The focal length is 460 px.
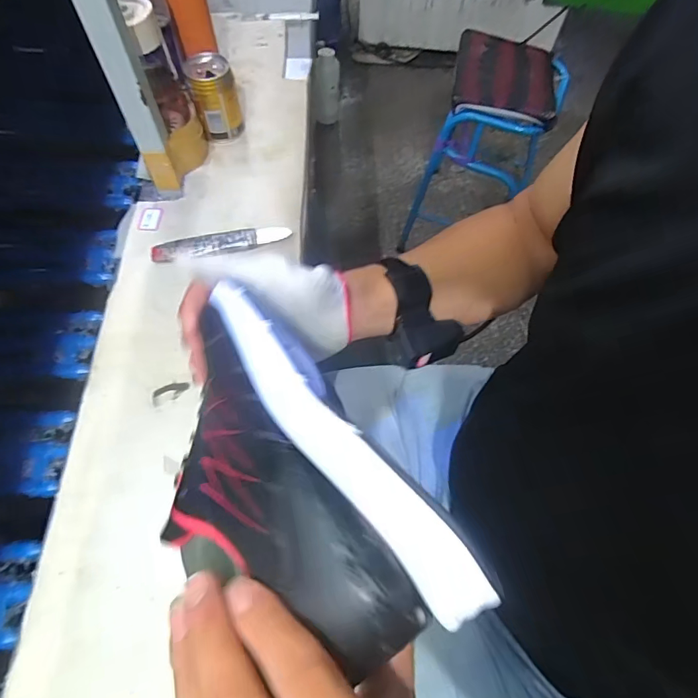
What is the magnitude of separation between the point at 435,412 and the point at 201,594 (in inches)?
16.55

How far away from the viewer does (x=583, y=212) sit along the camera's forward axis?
28.9 centimetres

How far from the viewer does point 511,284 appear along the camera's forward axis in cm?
43.3

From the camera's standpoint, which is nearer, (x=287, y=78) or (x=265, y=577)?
(x=265, y=577)

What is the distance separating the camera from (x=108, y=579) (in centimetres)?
39.9

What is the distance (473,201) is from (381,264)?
133.3 centimetres

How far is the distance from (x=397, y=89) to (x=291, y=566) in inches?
77.90

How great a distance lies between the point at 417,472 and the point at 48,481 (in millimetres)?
417

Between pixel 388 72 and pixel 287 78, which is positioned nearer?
pixel 287 78

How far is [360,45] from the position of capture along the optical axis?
6.065ft

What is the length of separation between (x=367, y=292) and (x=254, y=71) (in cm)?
53.4

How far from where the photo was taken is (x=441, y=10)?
1.734 meters

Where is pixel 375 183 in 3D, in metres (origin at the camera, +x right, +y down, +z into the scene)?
(0.094, -0.582, 1.606)

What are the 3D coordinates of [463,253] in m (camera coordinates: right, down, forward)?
(0.105, -0.087, 0.419)

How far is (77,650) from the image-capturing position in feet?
1.223

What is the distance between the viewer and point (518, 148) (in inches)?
63.07

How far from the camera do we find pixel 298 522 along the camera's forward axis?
19.8cm

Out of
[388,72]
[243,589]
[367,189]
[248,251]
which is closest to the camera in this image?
[243,589]

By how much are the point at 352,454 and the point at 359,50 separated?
2068mm

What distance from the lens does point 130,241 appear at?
1.869ft

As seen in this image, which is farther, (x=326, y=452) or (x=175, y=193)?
(x=175, y=193)

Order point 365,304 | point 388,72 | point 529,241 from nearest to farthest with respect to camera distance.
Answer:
1. point 365,304
2. point 529,241
3. point 388,72

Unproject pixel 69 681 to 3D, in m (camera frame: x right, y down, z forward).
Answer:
(-0.221, 0.263, 0.362)
